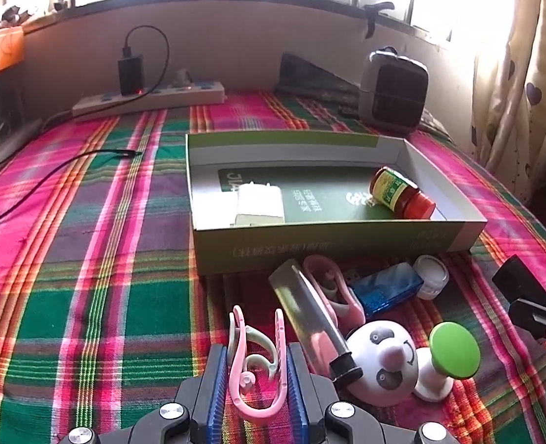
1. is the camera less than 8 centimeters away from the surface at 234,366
no
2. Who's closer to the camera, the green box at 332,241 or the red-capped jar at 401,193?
I'd say the green box.
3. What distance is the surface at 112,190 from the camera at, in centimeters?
25 centimeters, roughly.
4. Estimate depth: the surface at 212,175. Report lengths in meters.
Maybe 0.27 meters.
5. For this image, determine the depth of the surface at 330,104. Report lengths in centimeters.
About 55 centimeters.
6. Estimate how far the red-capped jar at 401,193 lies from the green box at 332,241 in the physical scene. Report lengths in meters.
0.10 meters
